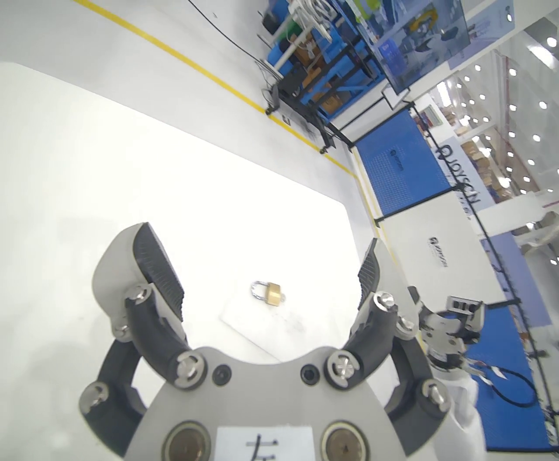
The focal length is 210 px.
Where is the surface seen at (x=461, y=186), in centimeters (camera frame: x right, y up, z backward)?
(230.2, 53.1, -241.8)

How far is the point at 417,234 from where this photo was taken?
2.662m

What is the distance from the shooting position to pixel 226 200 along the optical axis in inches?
18.01

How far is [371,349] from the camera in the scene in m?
0.067

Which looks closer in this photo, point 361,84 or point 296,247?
point 296,247

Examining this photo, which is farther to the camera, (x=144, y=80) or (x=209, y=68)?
(x=209, y=68)

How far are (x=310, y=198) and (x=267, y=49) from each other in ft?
10.057

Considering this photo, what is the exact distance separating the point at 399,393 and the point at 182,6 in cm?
282.9

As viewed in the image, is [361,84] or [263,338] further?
[361,84]

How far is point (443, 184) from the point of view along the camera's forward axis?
100.19 inches

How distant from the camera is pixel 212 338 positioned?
1.118 ft

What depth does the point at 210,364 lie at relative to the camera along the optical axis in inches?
2.34

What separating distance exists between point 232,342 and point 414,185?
3248 millimetres

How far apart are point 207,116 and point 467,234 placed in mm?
2954

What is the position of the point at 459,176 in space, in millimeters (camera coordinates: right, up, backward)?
(2413, 698, -2563)

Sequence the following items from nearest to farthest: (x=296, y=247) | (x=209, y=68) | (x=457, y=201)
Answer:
(x=296, y=247)
(x=209, y=68)
(x=457, y=201)

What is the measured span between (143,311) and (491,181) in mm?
4365

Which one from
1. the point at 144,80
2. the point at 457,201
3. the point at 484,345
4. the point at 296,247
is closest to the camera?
the point at 296,247

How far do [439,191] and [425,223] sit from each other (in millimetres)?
438

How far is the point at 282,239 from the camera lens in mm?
538

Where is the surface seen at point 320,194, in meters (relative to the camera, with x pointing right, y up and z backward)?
(0.178, 0.130, -0.764)

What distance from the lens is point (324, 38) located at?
2.383 m

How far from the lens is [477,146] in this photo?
3.026 metres
